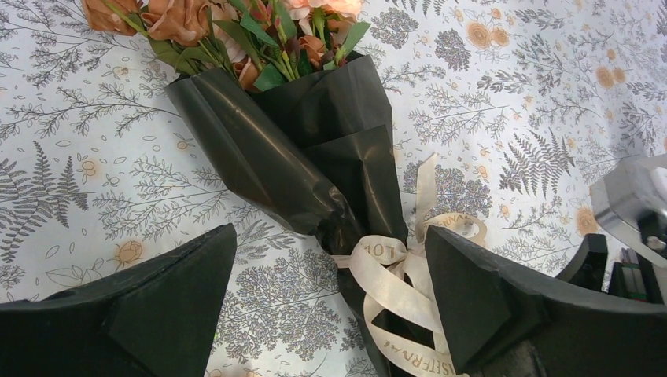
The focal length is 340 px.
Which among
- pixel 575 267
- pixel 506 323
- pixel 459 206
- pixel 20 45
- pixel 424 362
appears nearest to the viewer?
pixel 506 323

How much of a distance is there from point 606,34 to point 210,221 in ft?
2.349

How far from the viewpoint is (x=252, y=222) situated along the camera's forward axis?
330 mm

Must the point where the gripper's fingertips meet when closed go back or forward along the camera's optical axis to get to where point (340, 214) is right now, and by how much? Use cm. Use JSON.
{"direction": "forward", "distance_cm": 11.8}

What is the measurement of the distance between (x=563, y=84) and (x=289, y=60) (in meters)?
0.467

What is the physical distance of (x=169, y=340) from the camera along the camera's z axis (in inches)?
3.59

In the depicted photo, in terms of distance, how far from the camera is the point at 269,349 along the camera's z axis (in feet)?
1.034

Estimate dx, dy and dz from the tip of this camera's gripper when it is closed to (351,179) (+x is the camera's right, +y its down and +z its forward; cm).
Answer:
(1.5, -2.9, 11.3)

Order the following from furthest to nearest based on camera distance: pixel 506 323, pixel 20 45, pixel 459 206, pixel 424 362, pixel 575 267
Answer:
pixel 459 206 → pixel 20 45 → pixel 424 362 → pixel 575 267 → pixel 506 323

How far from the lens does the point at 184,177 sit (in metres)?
0.317

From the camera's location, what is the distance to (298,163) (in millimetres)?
250

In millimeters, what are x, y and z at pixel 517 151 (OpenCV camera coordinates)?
(253, -57, 466)

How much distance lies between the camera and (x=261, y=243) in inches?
12.98

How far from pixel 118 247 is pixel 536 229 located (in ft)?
1.597

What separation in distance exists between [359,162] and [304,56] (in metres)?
0.110

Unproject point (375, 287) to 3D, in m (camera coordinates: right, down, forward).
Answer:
(0.030, 0.072, 0.254)

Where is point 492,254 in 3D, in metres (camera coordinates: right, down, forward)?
(0.049, 0.019, 0.104)

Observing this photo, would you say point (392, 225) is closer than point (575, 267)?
No

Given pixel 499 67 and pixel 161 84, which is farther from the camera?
pixel 499 67

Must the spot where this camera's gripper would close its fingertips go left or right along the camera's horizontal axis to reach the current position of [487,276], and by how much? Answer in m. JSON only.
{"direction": "right", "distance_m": 0.043}

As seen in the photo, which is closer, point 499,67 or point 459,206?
point 459,206

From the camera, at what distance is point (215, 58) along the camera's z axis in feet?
0.889

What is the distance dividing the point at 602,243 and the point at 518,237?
248 mm

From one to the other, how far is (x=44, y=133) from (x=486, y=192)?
47.0 centimetres

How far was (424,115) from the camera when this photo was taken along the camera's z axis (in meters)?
0.422

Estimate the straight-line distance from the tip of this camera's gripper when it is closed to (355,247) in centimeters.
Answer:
12.3

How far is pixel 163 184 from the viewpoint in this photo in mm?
310
